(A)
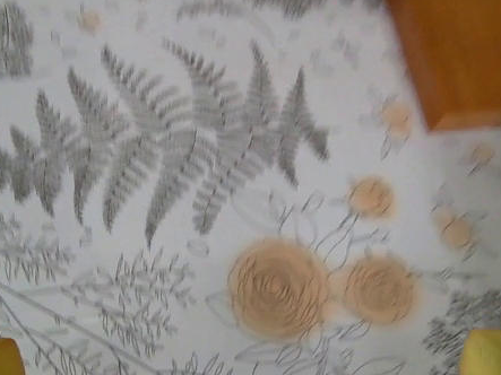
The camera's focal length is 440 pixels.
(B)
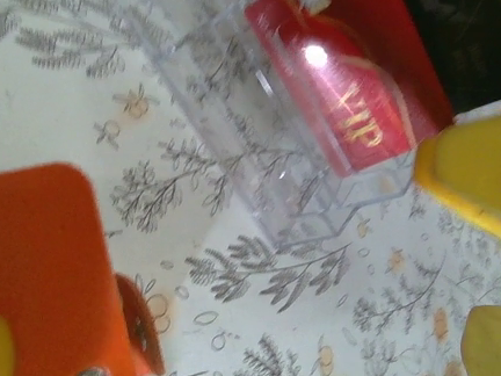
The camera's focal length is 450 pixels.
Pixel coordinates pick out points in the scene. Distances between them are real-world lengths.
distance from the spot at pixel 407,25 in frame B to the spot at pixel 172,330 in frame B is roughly 6 inches
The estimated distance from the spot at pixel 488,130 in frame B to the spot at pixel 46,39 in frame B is 5 inches.
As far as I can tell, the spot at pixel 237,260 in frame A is 7 inches from the camera.
